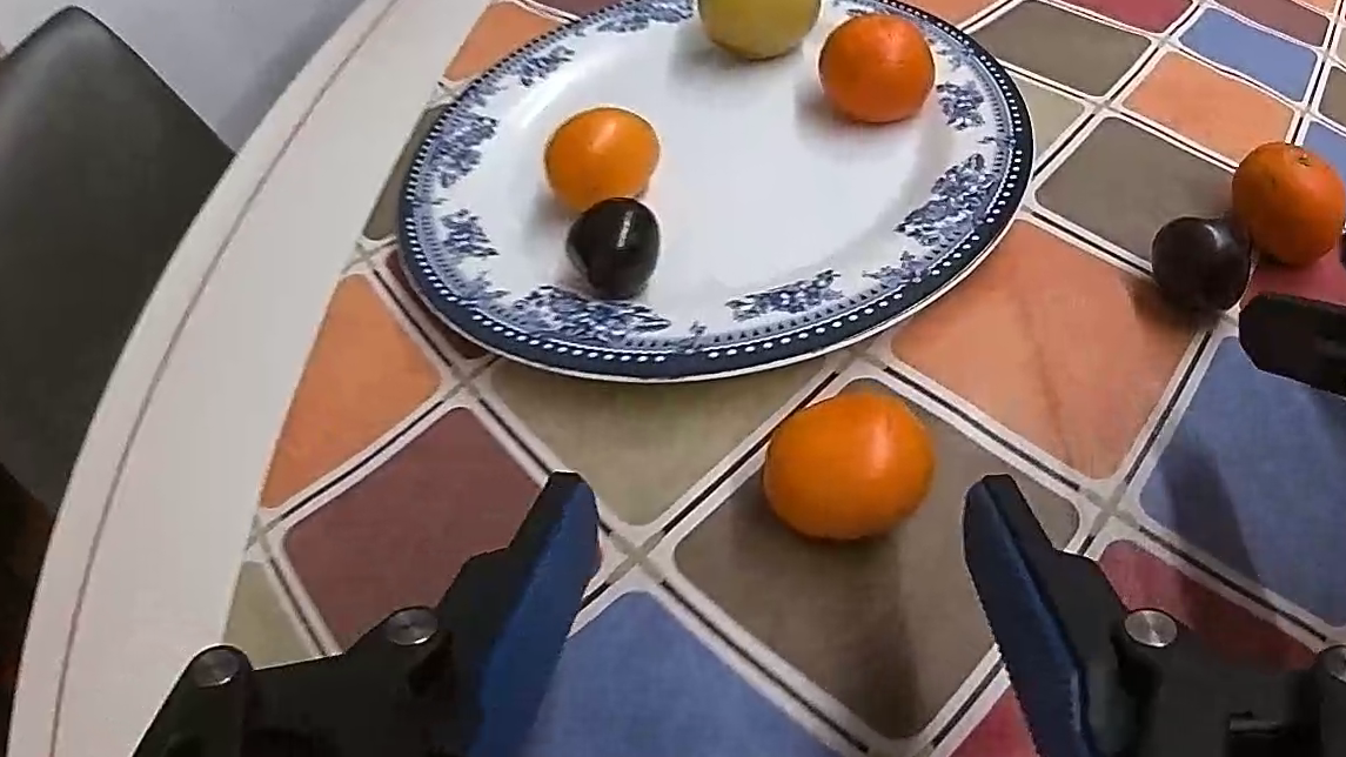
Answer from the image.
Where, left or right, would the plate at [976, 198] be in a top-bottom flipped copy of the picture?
right

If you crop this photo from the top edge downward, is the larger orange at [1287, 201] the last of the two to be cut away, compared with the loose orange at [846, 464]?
no

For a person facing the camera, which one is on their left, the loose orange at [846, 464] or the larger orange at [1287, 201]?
the larger orange

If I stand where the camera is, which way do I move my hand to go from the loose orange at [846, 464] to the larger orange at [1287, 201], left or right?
right

